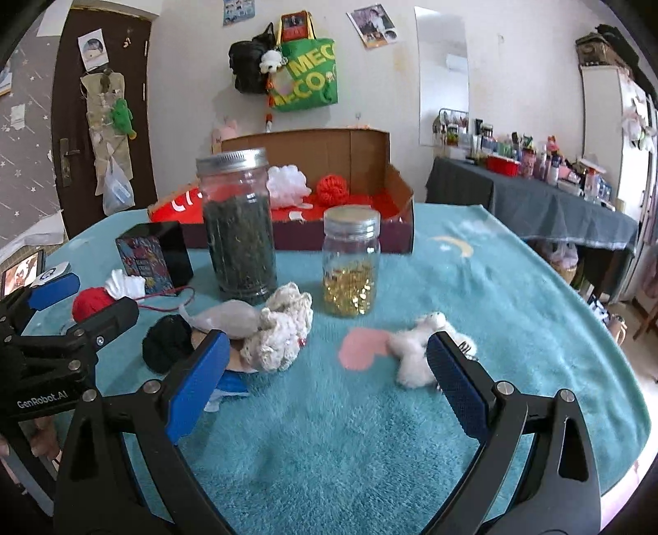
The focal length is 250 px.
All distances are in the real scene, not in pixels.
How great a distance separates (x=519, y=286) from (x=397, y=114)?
4.103 feet

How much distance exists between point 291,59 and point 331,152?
857mm

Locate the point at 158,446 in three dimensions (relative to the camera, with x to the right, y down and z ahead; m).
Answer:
(-0.042, 0.046, 0.040)

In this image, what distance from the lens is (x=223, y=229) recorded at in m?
0.18

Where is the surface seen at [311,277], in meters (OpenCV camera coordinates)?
(-0.015, 0.014, 0.253)

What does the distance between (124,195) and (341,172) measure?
1.30 m

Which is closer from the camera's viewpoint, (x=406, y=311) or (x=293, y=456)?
(x=293, y=456)

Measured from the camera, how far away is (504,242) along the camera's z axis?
1.043ft

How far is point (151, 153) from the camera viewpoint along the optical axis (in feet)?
4.49

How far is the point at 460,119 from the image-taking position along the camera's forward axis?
3.607 ft

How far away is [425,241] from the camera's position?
1.059 feet

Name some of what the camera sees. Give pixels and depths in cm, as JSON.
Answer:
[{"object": "red pouf", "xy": [331, 186], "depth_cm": 44.0}, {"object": "pink heart", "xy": [361, 347], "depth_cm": 16.9}, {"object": "small white plush", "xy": [416, 349], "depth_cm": 14.9}]

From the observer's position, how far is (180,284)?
0.23 metres

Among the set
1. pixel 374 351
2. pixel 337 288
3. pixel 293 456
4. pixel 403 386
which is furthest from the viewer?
pixel 337 288

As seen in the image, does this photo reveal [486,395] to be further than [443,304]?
No

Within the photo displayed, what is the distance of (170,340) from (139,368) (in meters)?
0.05

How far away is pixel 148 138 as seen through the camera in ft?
4.26

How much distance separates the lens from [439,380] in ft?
0.30
